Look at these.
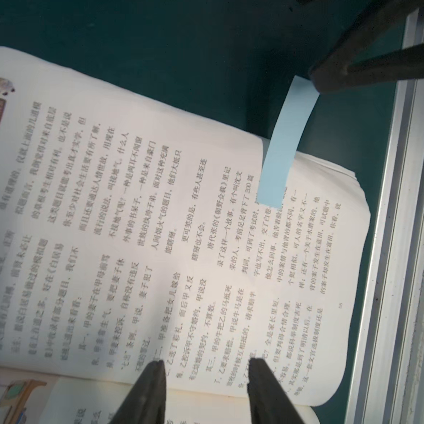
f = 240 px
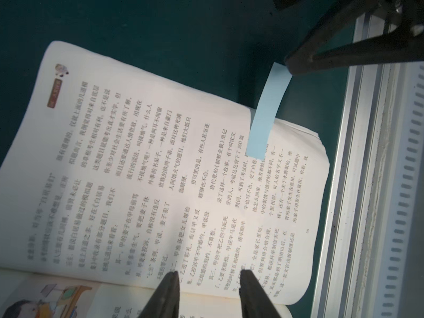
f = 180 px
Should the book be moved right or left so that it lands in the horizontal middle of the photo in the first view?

Right.

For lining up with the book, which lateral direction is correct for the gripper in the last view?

Left.

